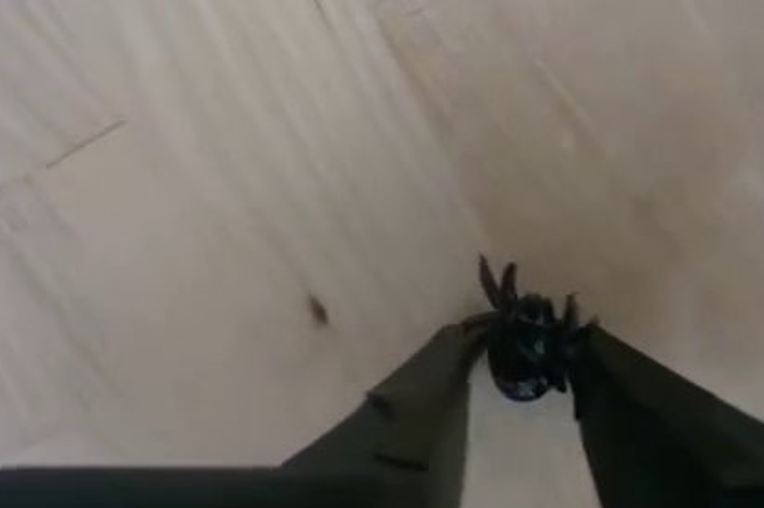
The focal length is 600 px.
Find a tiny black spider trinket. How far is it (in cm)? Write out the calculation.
Pixel: (529, 341)
Edge pixels: (475, 315), (573, 358)
Size in the image = sqrt((573 - 475)^2 + (358 - 315)^2) = 107 px
Actual size ≈ 1.8 cm
Distance from the camera = focal length * actual size / size in the image = 600 * 1.8 / 107 = 10.1 cm
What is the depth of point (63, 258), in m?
0.102
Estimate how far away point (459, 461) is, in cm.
8.0
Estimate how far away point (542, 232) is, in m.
0.096
